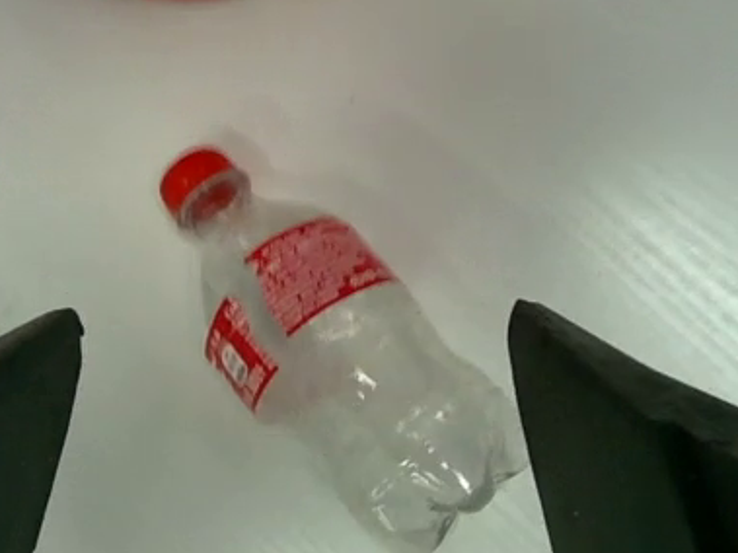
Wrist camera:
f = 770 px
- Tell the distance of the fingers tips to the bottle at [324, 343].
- Estimated at 8.9 centimetres.
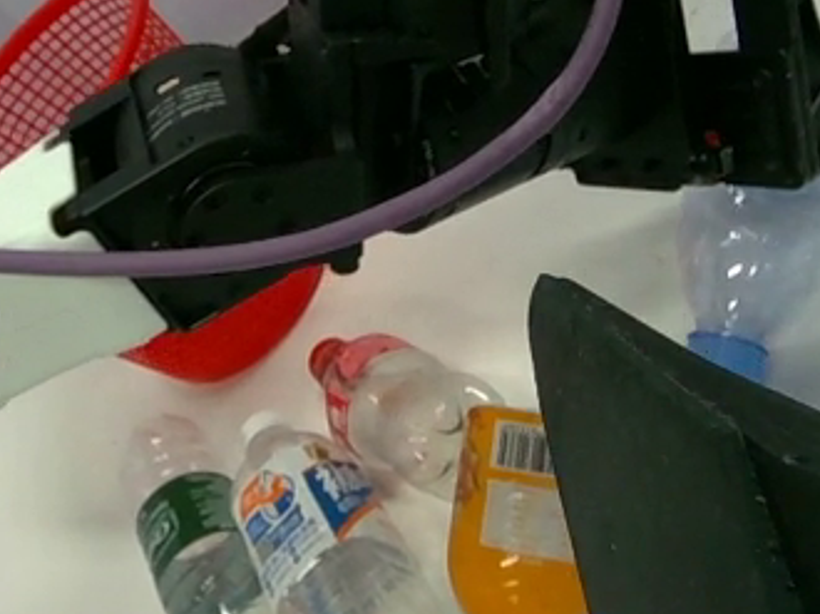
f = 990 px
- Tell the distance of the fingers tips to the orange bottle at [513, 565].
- Estimated at 28.9 centimetres.
